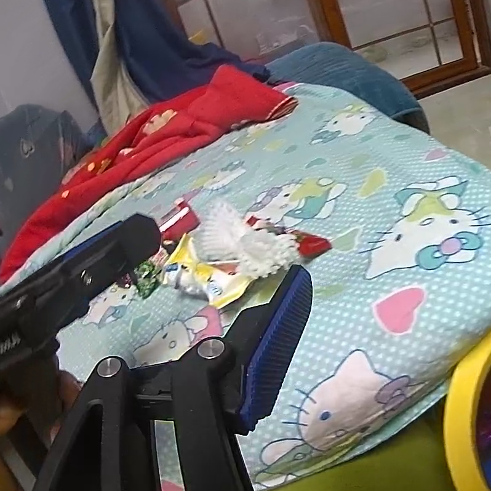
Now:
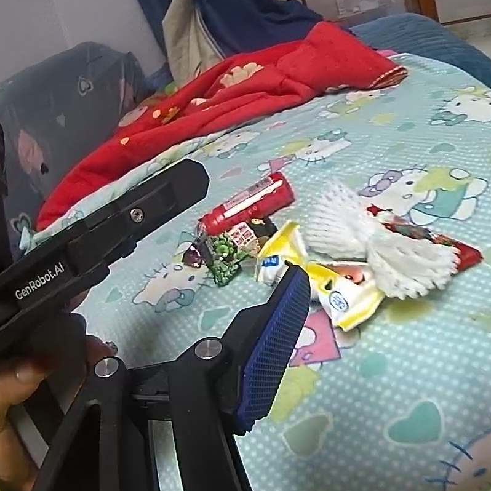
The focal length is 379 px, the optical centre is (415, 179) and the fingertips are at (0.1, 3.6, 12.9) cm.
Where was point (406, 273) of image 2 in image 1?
[259, 259]
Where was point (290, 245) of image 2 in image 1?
[188, 254]
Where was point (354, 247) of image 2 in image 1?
[233, 249]
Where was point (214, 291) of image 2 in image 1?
[140, 303]
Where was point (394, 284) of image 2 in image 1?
[250, 269]
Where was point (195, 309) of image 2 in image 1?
[127, 319]
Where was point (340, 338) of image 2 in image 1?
[223, 319]
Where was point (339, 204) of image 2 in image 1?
[221, 217]
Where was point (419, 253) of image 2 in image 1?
[267, 243]
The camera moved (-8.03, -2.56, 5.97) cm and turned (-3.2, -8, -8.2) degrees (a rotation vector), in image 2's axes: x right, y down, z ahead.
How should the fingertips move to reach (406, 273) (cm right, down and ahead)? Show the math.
Same point in image 1: (259, 259)
Lens distortion: too large to triangulate
Depth by eye ≈ 22.1 cm
Right of the camera = (x − centre x) × depth / focal length = (406 − 415) × 22.1 / 379 = -0.5 cm
Down from the camera = (y − centre y) × depth / focal length = (273 − 179) × 22.1 / 379 = 5.5 cm
Offset = (right, down, depth) − fingertips = (-0.5, 5.5, 22.1) − (0.1, 3.6, 12.9) = (-0.6, 1.9, 9.2) cm
Between the fingers? no
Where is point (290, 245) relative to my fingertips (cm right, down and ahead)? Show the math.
Same point in image 1: (188, 254)
Lens distortion: too large to triangulate
Depth by eye ≈ 27.5 cm
Right of the camera ≈ -9.6 cm
Down from the camera ≈ 5.0 cm
Offset = (right, down, depth) − fingertips = (-9.6, 5.0, 27.5) − (0.1, 3.6, 12.9) = (-9.7, 1.4, 14.6) cm
Between the fingers? no
